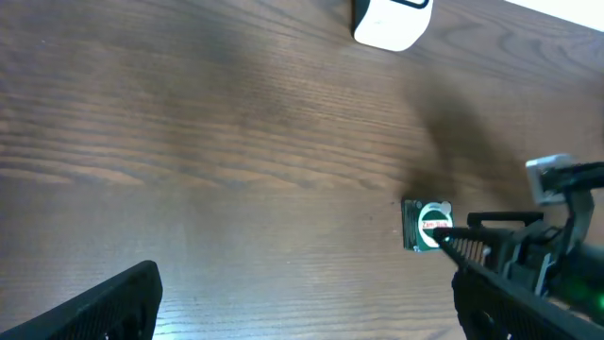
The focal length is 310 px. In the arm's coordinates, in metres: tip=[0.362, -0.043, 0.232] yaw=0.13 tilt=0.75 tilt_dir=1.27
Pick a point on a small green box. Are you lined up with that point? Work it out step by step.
Small green box: pixel (427, 215)
Spot straight below the gripper: (218, 248)
Offset right in the picture ≈ 0.245 m
Offset up in the picture ≈ 0.040 m
Picture right, in the arm's axes = (cos(yaw), sin(yaw)) = (cos(0.13), sin(0.13)) = (0.992, 0.130)
Picture up, in the arm's axes = (-sin(yaw), cos(yaw)) = (-0.130, 0.992)
Move = offset right × picture right + offset up × picture up = 0.245 × (0.992, 0.130) + 0.040 × (-0.130, 0.992) = (0.238, 0.072) m
Target = tip + move = (0.362, -0.043) + (0.238, 0.072) = (0.600, 0.029) m
Distance to move = √(0.238² + 0.072²) = 0.249 m
Lined up (within 0.02 m)? 0.249 ≥ 0.02, so no
